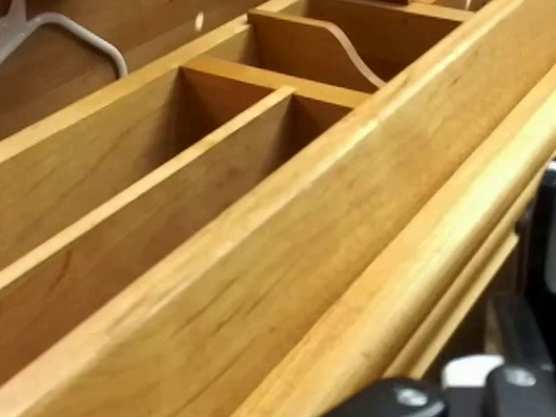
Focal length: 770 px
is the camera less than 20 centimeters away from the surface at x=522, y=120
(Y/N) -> N
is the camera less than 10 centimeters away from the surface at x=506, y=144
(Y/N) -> N
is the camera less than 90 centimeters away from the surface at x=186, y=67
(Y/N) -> Y
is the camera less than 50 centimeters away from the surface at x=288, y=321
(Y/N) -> Y
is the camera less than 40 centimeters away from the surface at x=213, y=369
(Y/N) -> Y
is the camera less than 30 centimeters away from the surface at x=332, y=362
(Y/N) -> Y
